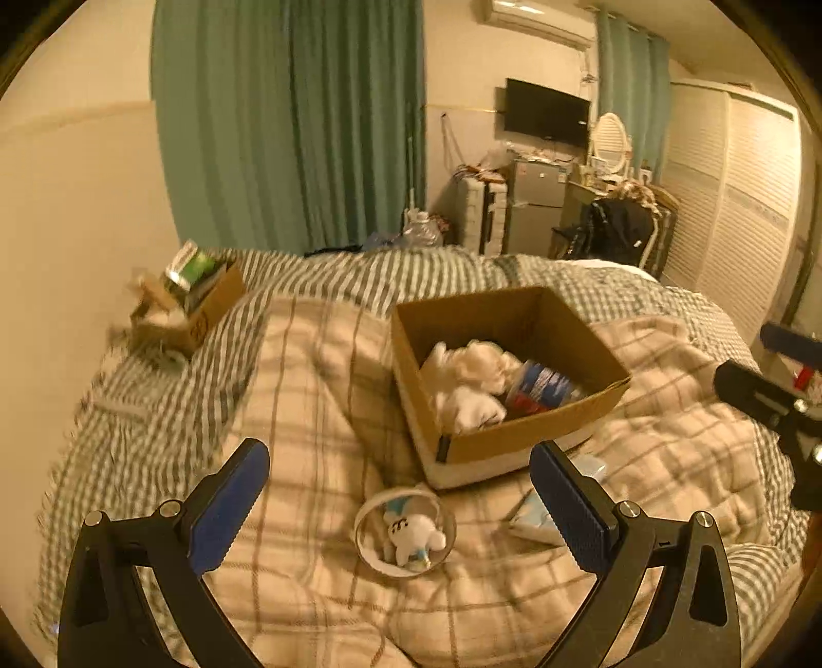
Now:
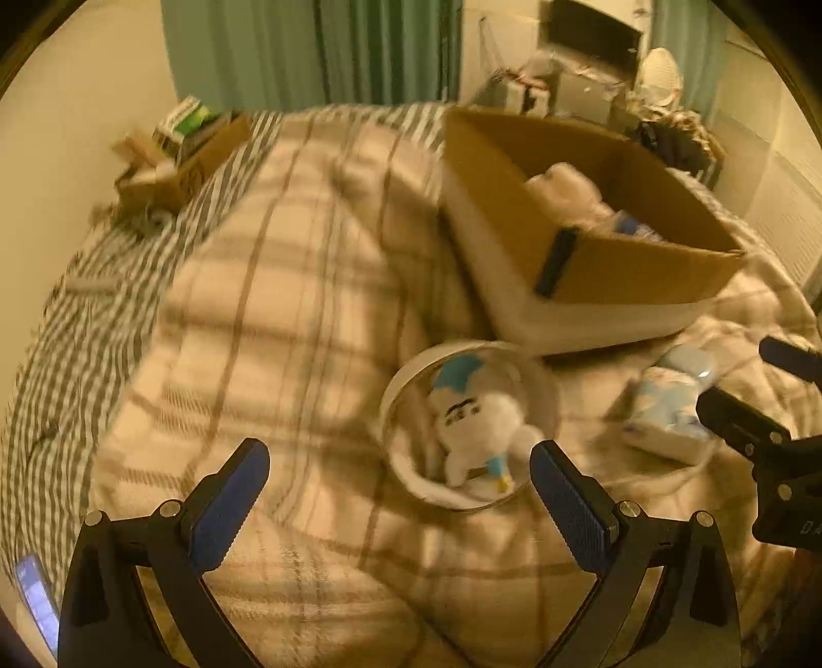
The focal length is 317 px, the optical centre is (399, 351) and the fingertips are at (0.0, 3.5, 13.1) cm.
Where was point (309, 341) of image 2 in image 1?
[311, 488]
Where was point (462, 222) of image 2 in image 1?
[403, 396]
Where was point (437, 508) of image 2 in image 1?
[390, 577]
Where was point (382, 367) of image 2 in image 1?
[355, 500]
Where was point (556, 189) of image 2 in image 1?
[467, 365]
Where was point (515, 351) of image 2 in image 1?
[426, 495]
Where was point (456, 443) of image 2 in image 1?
[399, 542]
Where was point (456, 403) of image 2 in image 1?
[396, 521]
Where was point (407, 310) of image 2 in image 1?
[368, 464]
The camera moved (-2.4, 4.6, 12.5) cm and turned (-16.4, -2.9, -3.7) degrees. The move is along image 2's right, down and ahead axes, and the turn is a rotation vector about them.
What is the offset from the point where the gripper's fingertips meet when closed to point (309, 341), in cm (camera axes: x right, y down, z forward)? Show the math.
Same point in image 1: (311, 488)
Lens distortion: too large to triangulate
Depth by eye ≈ 16.4 cm
Right of the camera = (x - centre x) × depth / focal length = (309 - 399) × 16.4 / 317 = -4.7 cm
Down from the camera = (y - centre y) × depth / focal length = (341 - 351) × 16.4 / 317 = -0.5 cm
Offset = (right, down, depth) - fingertips = (-4.7, -0.5, 16.4) - (0.0, 3.5, 13.1) = (-4.7, -4.0, 3.3) cm
Would the fingertips close on that exact spot? no
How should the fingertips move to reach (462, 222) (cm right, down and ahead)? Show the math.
Same point in image 1: (403, 396)
Lens distortion: too large to triangulate
Depth by eye ≈ 21.2 cm
Right of the camera ≈ 4.6 cm
Down from the camera ≈ -9.3 cm
Offset = (right, down, depth) - fingertips = (4.6, -9.3, 21.2) - (0.0, 3.5, 13.1) = (4.6, -12.8, 8.1) cm
Would the fingertips close on that exact spot? no
